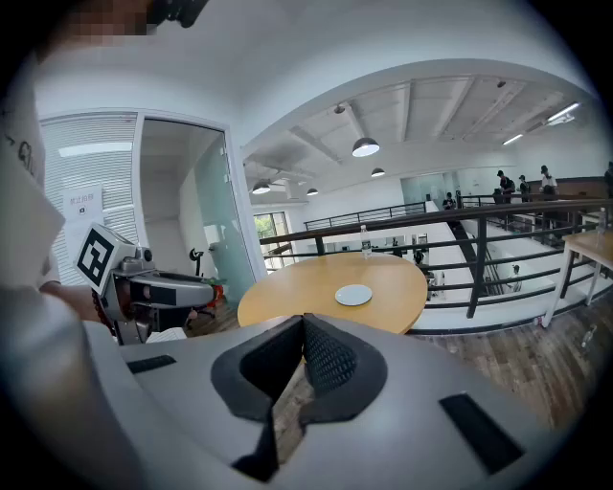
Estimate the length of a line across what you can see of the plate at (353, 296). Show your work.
True size ~ 15.0 cm
Edges: (335, 295), (372, 295)
Size in the image = 372 - 335 = 37 px
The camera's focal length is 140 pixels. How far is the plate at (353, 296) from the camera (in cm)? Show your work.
Depth = focal length * true size / size in the image = 140 * 15.0 / 37 = 56.8 cm
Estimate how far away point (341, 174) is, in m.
5.999
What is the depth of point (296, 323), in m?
0.096
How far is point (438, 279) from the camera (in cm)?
370.6
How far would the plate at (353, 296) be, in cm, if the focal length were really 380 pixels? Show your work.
Depth = focal length * true size / size in the image = 380 * 15.0 / 37 = 154.1 cm
